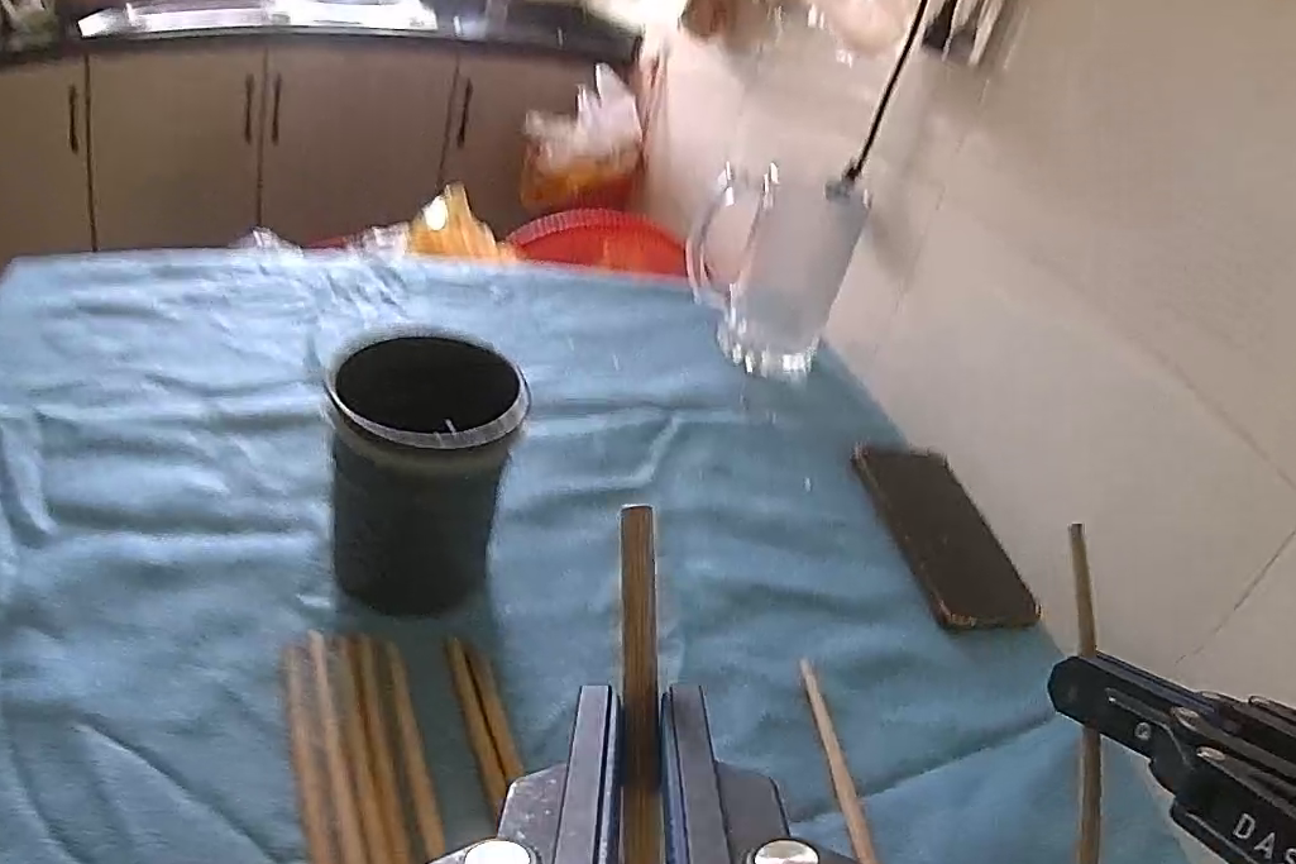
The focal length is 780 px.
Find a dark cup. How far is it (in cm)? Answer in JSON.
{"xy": [421, 475], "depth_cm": 28.4}
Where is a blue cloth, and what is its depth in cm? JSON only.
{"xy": [17, 803], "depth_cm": 20.6}
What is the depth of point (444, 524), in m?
0.306
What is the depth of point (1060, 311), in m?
0.551
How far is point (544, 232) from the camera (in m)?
1.034
